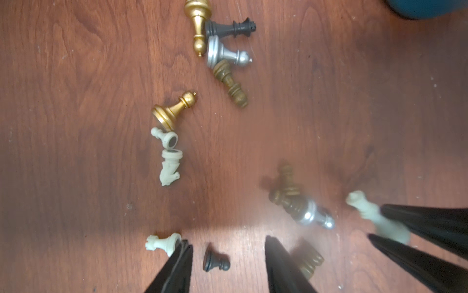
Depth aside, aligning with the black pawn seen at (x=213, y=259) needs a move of 2 cm left and 6 cm down.
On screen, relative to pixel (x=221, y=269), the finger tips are higher.
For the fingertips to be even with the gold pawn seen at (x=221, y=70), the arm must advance 10 cm.
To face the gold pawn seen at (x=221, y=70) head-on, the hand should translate 1 cm left and 8 cm up.
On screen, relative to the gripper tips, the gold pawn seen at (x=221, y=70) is higher.
